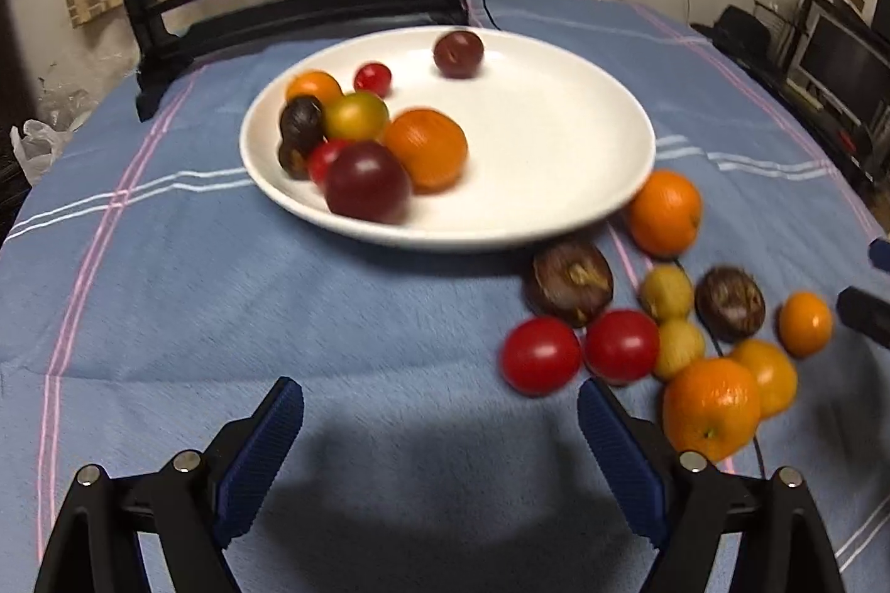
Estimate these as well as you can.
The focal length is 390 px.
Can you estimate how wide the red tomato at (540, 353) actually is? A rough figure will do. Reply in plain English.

The red tomato at (540, 353) is approximately 3 cm in width.

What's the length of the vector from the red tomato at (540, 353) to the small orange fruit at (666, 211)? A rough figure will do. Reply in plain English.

The straight-line distance between the red tomato at (540, 353) and the small orange fruit at (666, 211) is 10 cm.

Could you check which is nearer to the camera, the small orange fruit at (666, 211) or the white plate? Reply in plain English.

From the camera's viewpoint, the closer of the small orange fruit at (666, 211) and the white plate is the small orange fruit.

